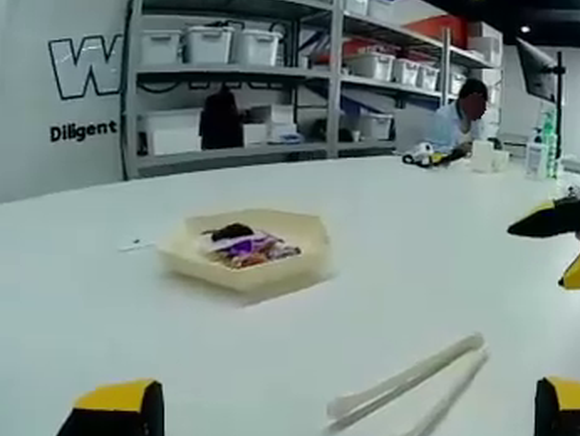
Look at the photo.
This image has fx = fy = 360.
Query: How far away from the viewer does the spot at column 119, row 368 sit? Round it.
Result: 9 inches.
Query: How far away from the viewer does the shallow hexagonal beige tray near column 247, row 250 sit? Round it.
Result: 17 inches.
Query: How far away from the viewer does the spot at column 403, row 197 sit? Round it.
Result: 30 inches.
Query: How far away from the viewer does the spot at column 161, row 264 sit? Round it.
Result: 17 inches.
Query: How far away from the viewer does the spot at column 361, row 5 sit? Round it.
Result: 100 inches.
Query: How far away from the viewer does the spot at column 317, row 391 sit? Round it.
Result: 9 inches.
